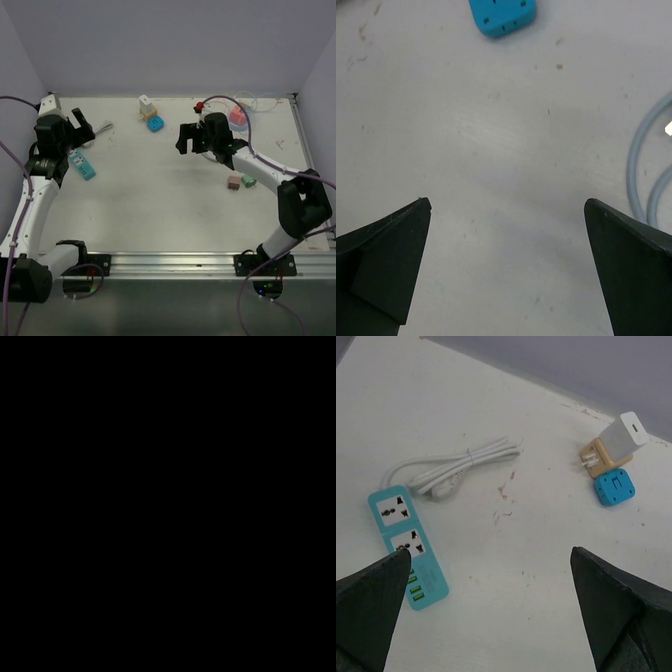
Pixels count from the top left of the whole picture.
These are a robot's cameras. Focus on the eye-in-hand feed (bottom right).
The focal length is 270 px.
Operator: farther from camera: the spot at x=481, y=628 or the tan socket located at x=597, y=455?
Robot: the tan socket located at x=597, y=455
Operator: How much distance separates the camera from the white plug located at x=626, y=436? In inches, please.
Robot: around 15.7 in
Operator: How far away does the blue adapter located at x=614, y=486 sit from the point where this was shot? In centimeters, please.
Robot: around 46.3 cm
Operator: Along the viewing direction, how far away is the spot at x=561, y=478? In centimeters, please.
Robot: around 46.9 cm
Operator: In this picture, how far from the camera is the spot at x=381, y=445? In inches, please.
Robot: around 15.8 in
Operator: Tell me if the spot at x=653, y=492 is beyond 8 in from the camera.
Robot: yes
